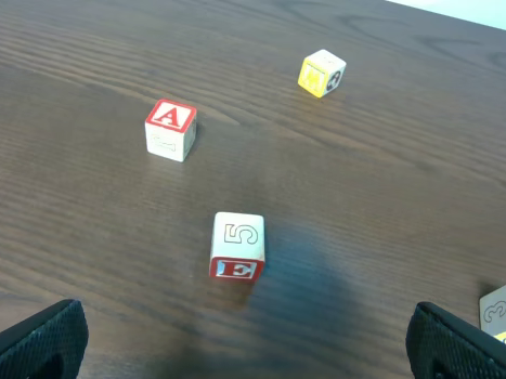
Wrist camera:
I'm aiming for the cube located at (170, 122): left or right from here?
left
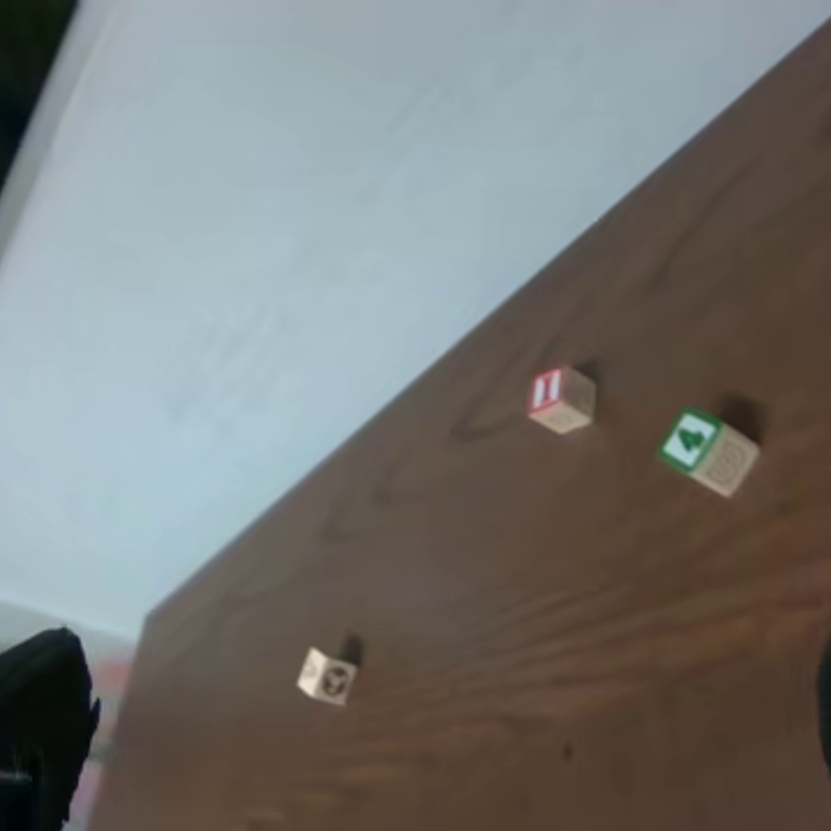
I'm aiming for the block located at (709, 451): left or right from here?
right
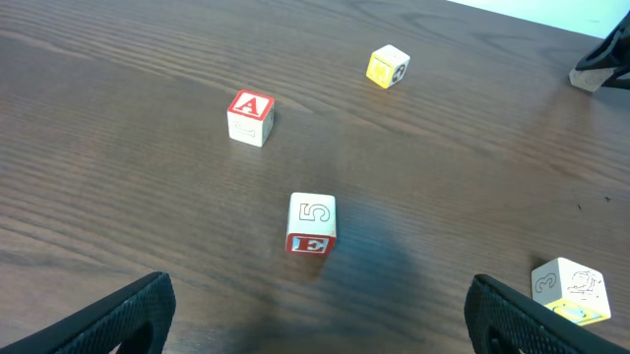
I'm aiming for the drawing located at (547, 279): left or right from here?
right
